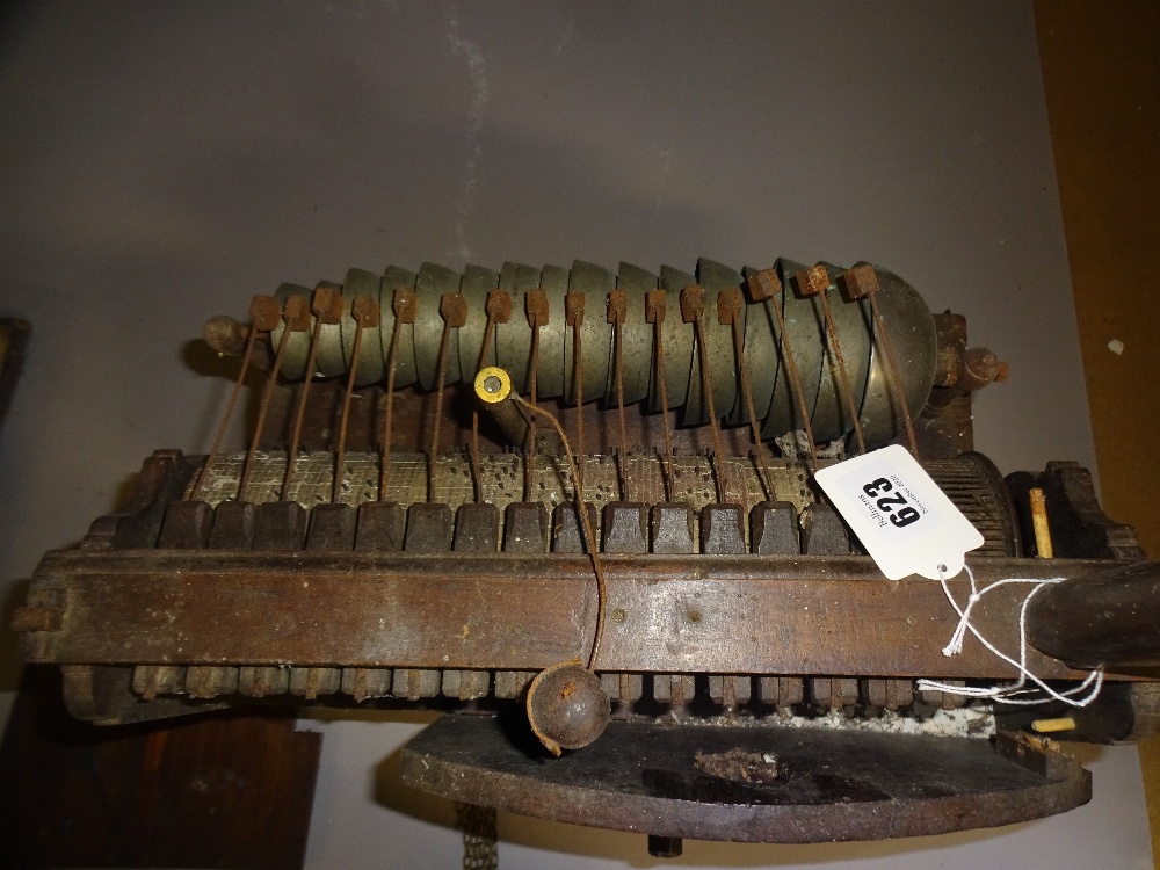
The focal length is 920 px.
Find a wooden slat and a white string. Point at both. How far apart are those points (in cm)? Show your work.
Wooden slat: pixel (528, 616), depth ≈ 33.4 cm
White string: pixel (1021, 665), depth ≈ 32.7 cm
Difference across the image ≈ 17.6 cm
Depth difference = 33.4 - 32.7 = 0.7 cm
Straight-line distance = √(difference across the image² + depth difference²) = √(17.6² + 0.7²) = 17.6 cm
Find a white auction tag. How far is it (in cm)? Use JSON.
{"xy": [900, 514], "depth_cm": 34.9}
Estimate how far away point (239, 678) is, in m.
0.363
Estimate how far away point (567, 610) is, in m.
0.335
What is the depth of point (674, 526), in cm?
34.9
